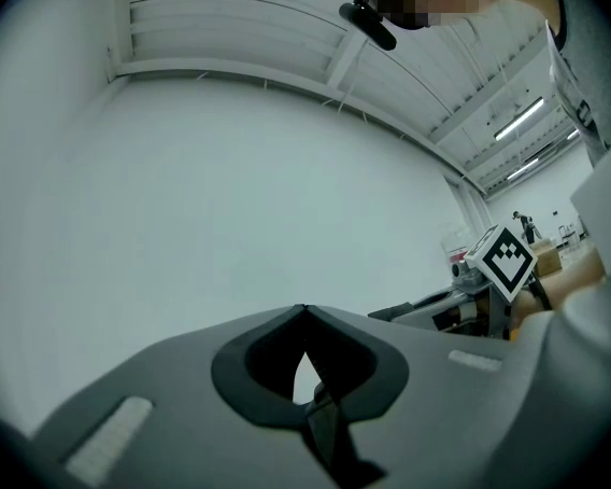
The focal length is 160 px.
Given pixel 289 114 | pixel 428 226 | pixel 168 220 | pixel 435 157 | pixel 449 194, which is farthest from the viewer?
pixel 435 157

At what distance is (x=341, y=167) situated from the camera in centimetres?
97.6

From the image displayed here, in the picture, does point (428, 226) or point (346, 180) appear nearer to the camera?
point (346, 180)

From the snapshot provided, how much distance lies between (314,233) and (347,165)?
605 mm

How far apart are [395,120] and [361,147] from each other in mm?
787

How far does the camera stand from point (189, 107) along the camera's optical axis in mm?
679

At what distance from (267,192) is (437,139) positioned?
2585 mm

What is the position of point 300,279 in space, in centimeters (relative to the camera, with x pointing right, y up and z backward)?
(-1.9, -14.3, -65.8)

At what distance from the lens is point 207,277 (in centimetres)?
52.1

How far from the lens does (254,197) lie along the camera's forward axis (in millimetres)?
684

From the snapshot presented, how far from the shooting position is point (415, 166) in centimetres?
152.3

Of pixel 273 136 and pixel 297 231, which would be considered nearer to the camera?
pixel 297 231

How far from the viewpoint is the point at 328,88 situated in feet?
3.400

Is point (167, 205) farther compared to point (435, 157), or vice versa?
point (435, 157)

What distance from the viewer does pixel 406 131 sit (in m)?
1.526

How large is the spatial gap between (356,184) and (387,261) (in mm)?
511

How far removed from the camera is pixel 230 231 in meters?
0.603

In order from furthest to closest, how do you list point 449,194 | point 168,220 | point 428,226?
point 449,194 > point 428,226 > point 168,220

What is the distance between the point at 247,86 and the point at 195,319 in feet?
5.323

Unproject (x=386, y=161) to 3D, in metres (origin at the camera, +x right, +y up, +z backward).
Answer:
(0.738, 0.739, -1.265)

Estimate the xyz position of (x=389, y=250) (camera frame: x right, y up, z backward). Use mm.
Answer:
(500, -40, -906)

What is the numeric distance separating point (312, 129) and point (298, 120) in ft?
0.427

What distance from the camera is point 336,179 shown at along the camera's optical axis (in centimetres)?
91.9
